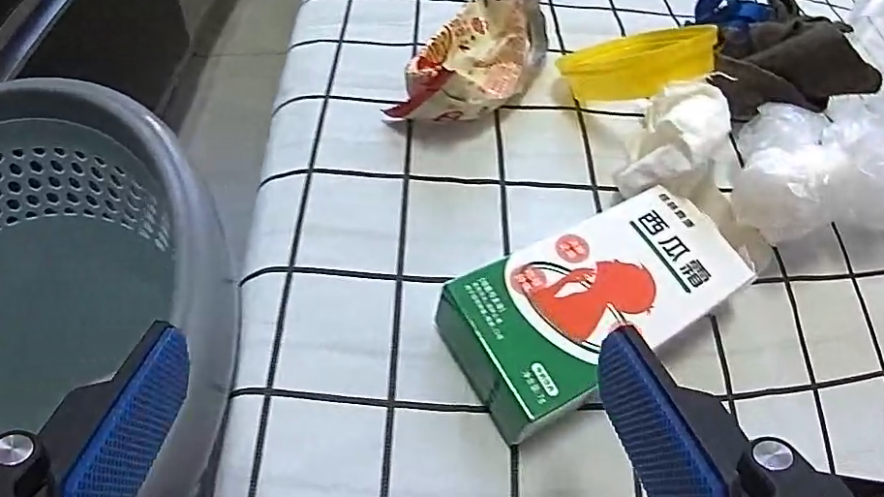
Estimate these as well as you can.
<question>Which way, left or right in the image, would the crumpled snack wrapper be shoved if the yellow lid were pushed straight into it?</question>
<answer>left</answer>
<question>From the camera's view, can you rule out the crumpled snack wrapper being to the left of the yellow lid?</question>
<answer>no</answer>
